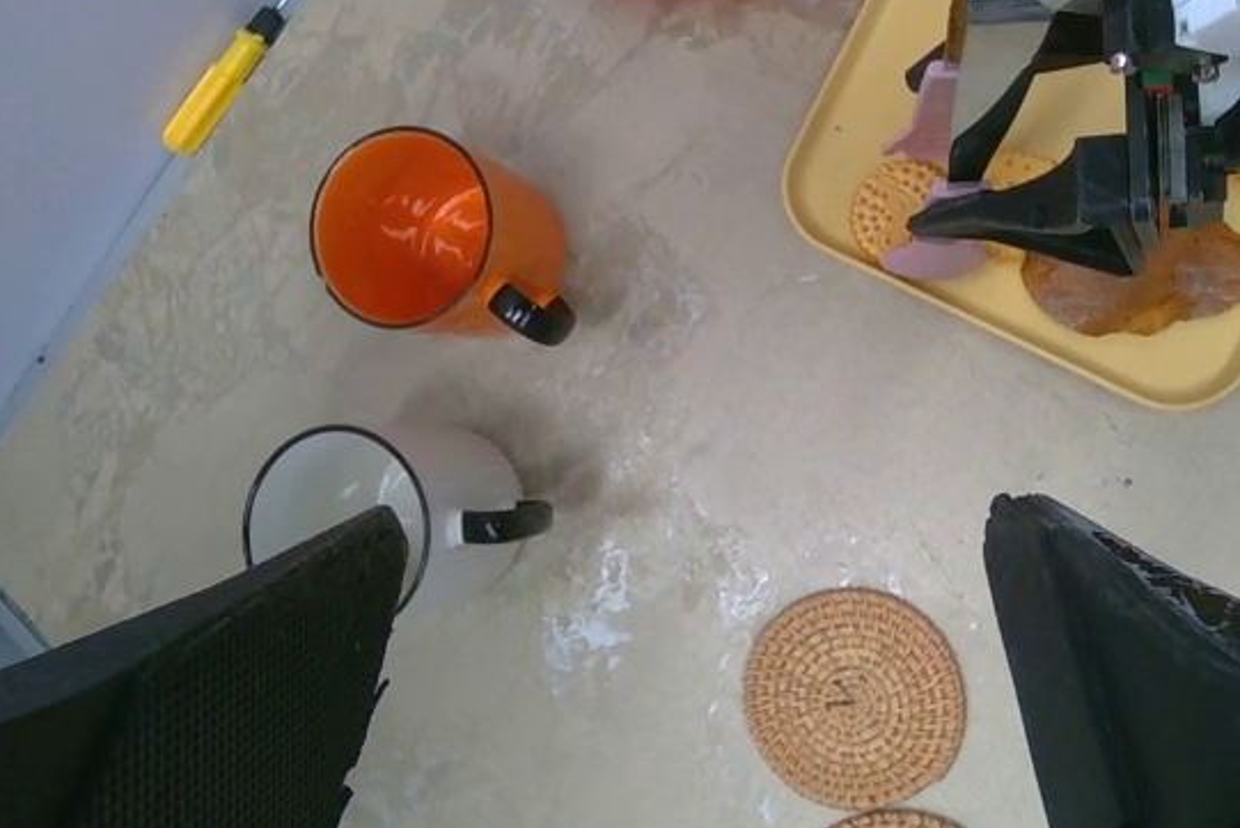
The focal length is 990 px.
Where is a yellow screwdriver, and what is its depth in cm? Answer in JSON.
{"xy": [241, 49], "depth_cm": 54.5}
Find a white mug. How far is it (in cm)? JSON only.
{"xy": [464, 478], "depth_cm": 43.2}
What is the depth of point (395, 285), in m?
0.455
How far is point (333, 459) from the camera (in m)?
0.417
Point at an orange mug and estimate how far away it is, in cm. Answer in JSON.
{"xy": [427, 235], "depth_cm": 48.1}
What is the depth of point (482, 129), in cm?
50.9
